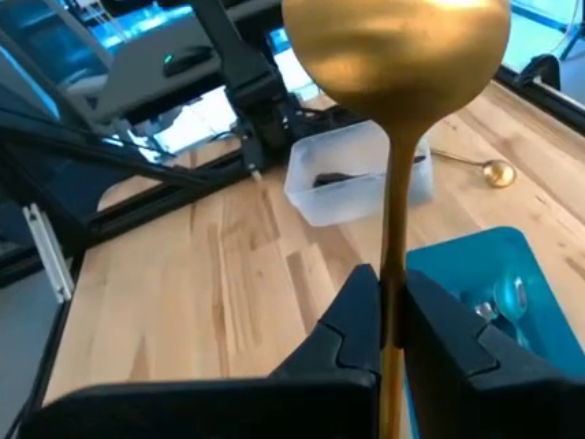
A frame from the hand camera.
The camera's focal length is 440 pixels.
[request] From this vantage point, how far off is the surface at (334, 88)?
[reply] 8.1 centimeters
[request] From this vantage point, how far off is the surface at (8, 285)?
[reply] 78.0 centimeters
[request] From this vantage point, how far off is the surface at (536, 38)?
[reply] 238.2 centimeters
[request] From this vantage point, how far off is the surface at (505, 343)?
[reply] 6.4 centimeters
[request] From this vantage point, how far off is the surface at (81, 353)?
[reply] 59.0 centimeters
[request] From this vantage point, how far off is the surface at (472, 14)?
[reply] 7.5 centimeters
